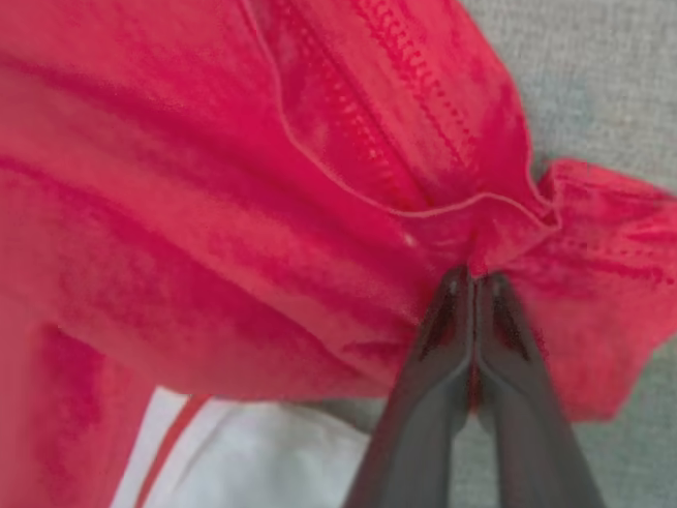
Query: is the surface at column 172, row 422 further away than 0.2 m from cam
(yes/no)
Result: No.
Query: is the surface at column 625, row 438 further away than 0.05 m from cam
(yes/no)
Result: Yes.
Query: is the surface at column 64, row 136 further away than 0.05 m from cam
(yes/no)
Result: Yes.
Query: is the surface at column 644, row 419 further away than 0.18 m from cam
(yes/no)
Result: No.
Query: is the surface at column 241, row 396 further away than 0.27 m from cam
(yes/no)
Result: No.
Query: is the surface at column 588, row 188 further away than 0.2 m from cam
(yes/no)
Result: No.
